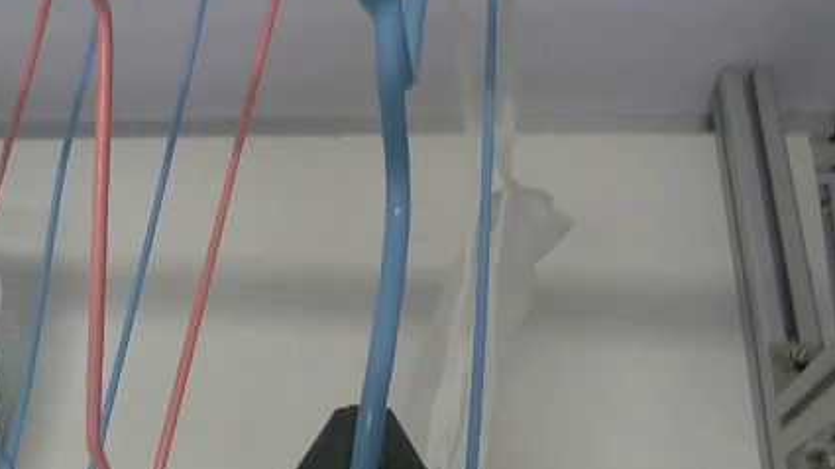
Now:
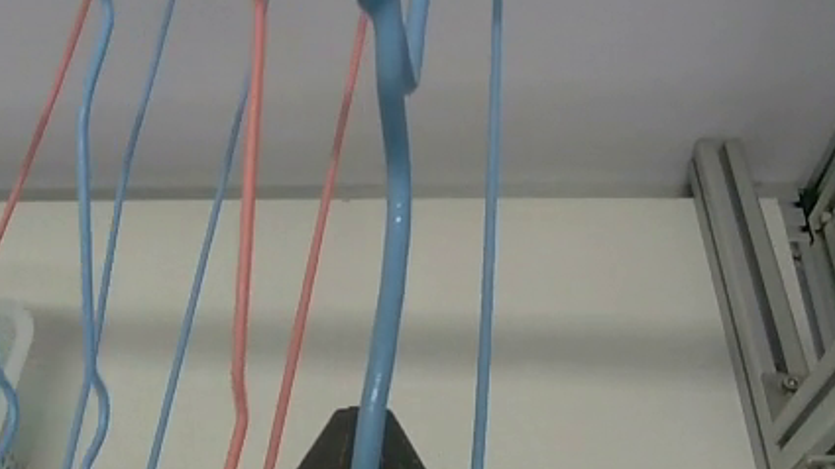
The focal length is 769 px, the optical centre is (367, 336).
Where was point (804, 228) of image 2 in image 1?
out of view
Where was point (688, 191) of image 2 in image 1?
[709, 124]
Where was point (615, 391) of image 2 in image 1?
[613, 354]
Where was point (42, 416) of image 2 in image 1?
[24, 374]
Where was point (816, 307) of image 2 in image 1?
out of view
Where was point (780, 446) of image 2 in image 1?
[783, 424]
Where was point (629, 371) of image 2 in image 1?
[629, 333]
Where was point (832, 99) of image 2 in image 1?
out of view
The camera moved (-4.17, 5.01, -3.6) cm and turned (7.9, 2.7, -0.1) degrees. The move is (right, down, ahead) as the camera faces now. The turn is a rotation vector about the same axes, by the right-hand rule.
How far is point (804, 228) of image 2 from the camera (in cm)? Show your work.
Match in image 1: out of view, so can't triangulate
Depth ≈ 71.2 cm
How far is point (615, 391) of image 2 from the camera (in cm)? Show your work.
Match in image 1: (613, 354)
Lens distortion: small
Without the rotation = (613, 354) rotated by (-7.9, -2.7, 0.1) degrees = (576, 461)
Disparity in y = 461 − 391 = 70 px
Pixels from centre = 461 − 336 = 125 px
Depth = (focal length × move down − pixels from centre × move ahead) / disparity = (769 × 5.01 − 125 × (-3.6)) / 70 = (3852.69 − (-450)) / 70 = 4302.69 / 70 = 61.5 cm
